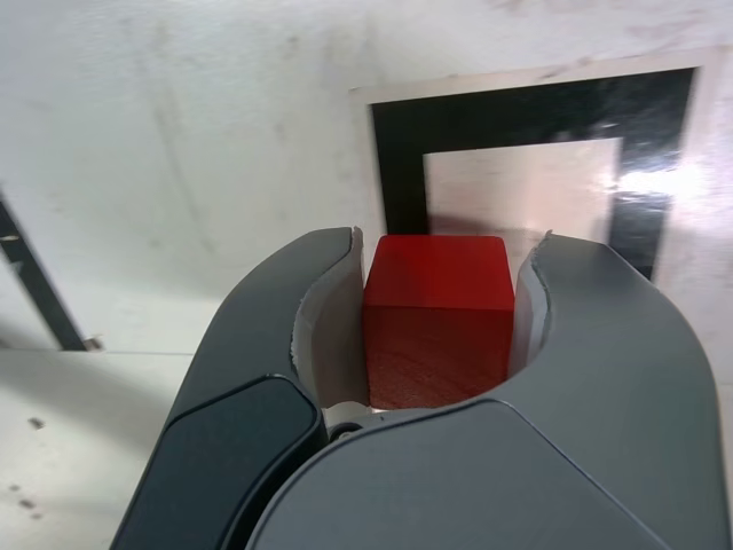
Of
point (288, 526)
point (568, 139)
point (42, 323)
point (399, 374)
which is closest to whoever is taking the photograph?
point (288, 526)

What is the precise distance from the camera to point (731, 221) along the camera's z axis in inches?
5.83

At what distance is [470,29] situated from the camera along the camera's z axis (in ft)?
0.439

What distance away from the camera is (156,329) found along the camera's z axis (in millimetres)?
225

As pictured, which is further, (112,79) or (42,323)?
(42,323)

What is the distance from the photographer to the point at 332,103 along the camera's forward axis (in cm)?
15.2

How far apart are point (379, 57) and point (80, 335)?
20.9 cm

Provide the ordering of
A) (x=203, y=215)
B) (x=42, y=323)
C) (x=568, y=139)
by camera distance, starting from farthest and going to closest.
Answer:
1. (x=42, y=323)
2. (x=203, y=215)
3. (x=568, y=139)

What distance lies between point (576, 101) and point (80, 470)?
37.0 cm

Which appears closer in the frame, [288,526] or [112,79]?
[288,526]

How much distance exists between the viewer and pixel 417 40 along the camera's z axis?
0.138m

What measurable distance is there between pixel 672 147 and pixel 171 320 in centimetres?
21.7

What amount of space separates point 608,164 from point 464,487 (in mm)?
131

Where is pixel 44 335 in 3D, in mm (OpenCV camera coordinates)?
(-175, 33, 243)

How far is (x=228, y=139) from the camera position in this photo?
6.53 inches

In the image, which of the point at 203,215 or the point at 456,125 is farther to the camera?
the point at 203,215

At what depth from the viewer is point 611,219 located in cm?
15.5

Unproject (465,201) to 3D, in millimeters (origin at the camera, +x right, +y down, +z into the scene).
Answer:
(37, -27, 161)

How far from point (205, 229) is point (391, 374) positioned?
11.0 centimetres

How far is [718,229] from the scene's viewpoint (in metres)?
0.150

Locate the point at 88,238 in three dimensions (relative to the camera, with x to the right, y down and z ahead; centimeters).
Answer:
(-12.5, -1.7, 20.3)

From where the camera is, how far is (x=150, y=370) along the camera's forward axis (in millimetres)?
242

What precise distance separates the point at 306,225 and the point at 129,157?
0.076 metres
